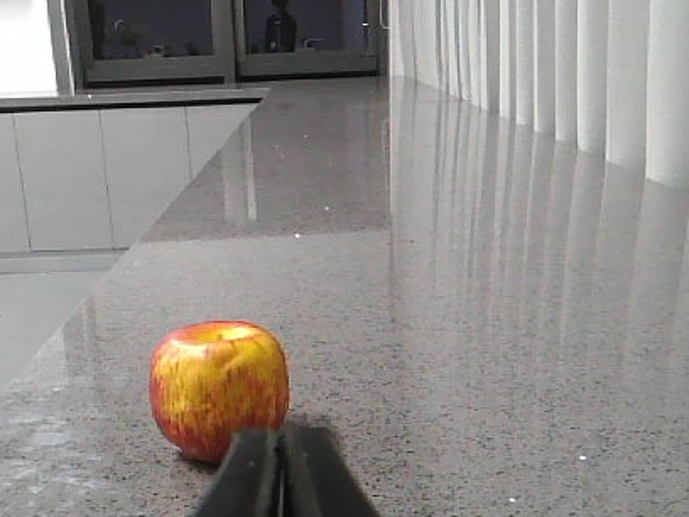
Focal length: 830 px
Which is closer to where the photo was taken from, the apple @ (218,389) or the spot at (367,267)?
apple @ (218,389)

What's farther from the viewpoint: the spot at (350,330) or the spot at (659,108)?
spot at (659,108)

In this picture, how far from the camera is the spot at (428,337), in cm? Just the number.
60.2

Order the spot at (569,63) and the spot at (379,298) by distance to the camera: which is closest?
spot at (379,298)

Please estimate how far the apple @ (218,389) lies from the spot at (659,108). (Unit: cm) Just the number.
96.7

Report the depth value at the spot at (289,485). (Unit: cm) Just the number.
10.2

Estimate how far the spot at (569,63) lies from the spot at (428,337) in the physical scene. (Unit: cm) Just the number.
114.6

